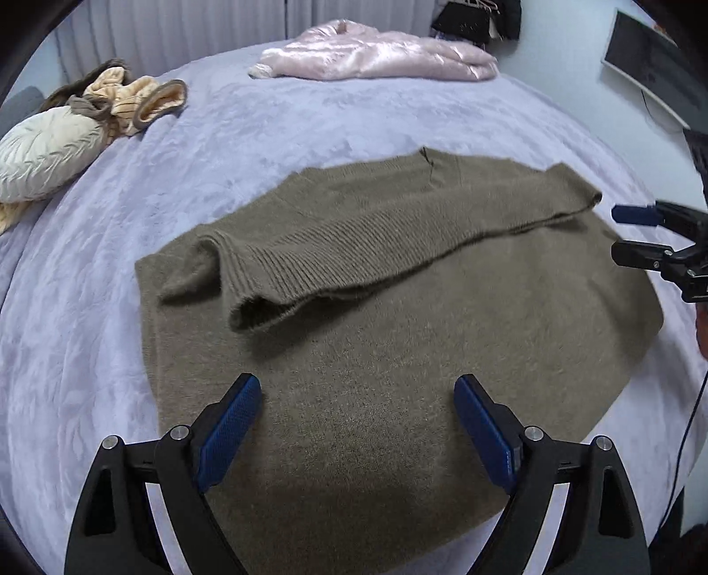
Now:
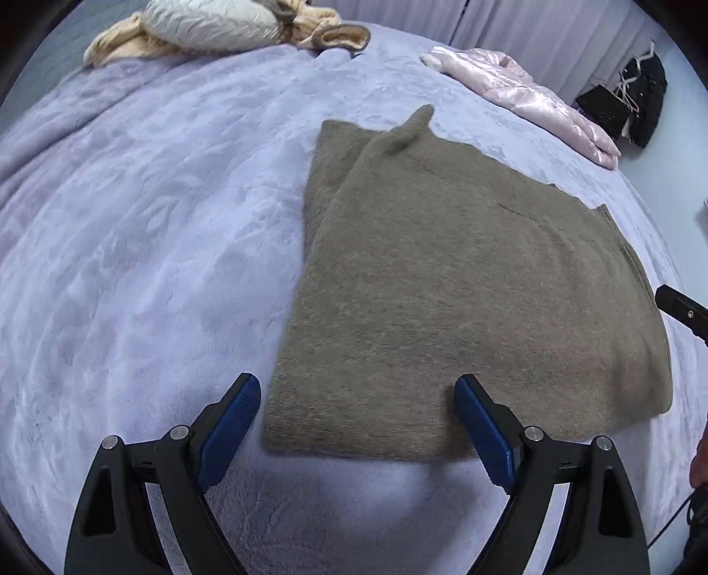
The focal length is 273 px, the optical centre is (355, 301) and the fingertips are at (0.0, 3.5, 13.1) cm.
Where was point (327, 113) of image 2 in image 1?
[143, 237]
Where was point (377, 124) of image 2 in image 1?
[196, 211]
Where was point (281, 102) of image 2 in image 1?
[103, 251]
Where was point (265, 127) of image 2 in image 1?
[99, 296]
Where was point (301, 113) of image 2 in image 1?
[122, 252]
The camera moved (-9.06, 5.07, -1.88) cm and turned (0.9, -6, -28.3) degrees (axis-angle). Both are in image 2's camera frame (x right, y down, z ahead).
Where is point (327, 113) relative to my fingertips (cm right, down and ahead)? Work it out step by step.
Match in image 1: (143, 237)
Lens distortion: too large to triangulate
Estimated depth ~ 22.0 cm
Right of the camera ~ -2.8 cm
Down from the camera ~ -18.3 cm
Offset = (right, down, depth) - fingertips = (-2.8, -18.3, 22.0) - (0.0, 3.5, 13.1) = (-2.8, -21.8, 8.9) cm
Between the fingers? no
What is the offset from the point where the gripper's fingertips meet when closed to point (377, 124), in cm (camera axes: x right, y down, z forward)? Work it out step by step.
Match in image 1: (196, 211)
Lens distortion: too large to triangulate
Estimated depth ~ 23.9 cm
Right of the camera ~ 2.2 cm
Down from the camera ~ -18.3 cm
Offset = (right, down, depth) - fingertips = (2.2, -18.3, 23.9) - (0.0, 3.5, 13.1) = (2.2, -21.8, 10.8) cm
Between the fingers? no
